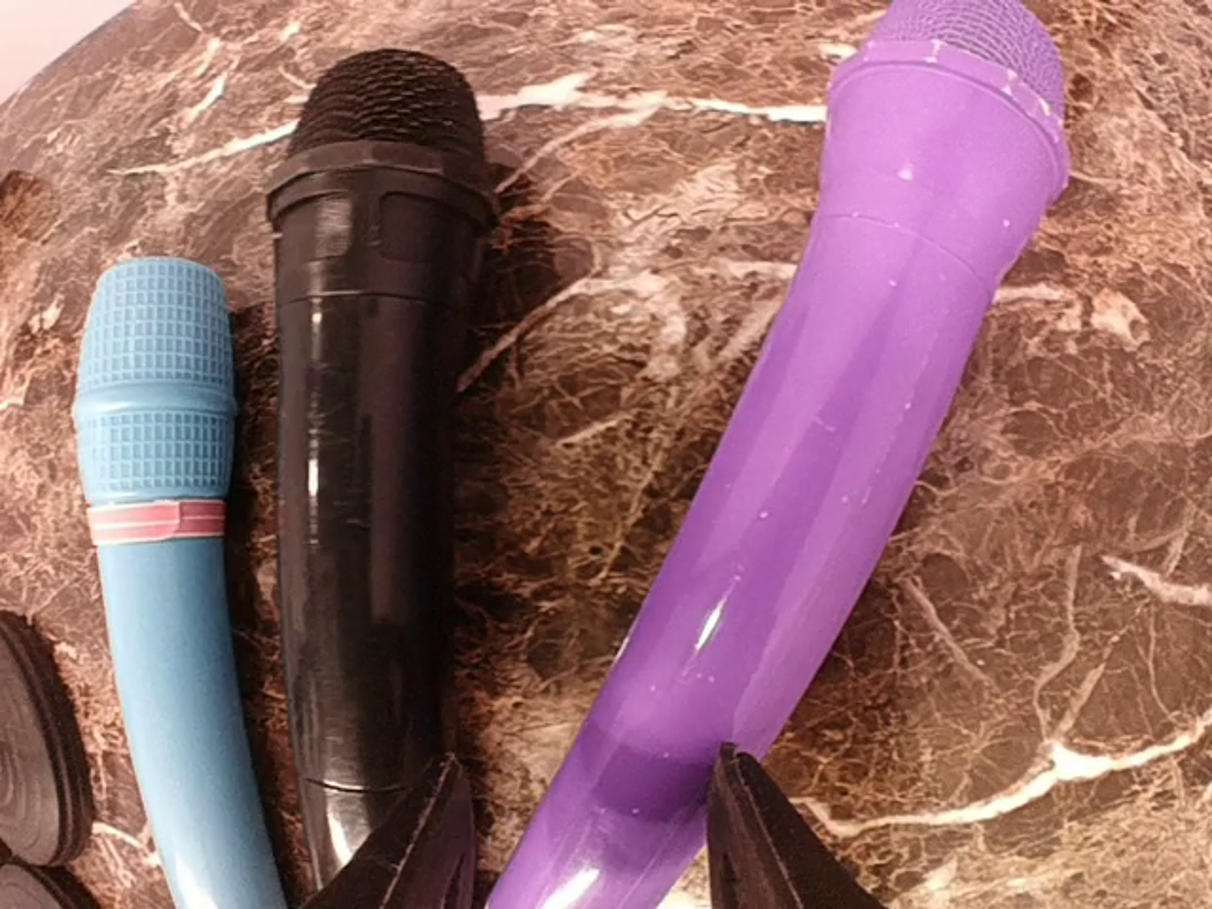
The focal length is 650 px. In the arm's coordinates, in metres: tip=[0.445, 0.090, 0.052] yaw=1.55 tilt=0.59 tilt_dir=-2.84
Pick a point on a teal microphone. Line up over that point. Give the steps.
Teal microphone: at (154, 415)
Spot straight below the gripper: (600, 769)
Gap right in the image ≈ -0.107 m
Gap up in the image ≈ 0.066 m
Image right, in the arm's axes = (cos(yaw), sin(yaw)) = (cos(1.55), sin(1.55)) = (0.021, 1.000)
Image up, in the arm's axes = (-sin(yaw), cos(yaw)) = (-1.000, 0.021)
Move = gap right × image right + gap up × image up = -0.107 × (0.021, 1.000) + 0.066 × (-1.000, 0.021) = (-0.068, -0.106) m
New position = tip + move = (0.445, 0.090) + (-0.068, -0.106) = (0.377, -0.016) m
Length of the move = √((-0.068)² + (-0.106)²) = 0.126 m
Lined up before moving (within 0.02 m)? 0.126 ≥ 0.02, so no
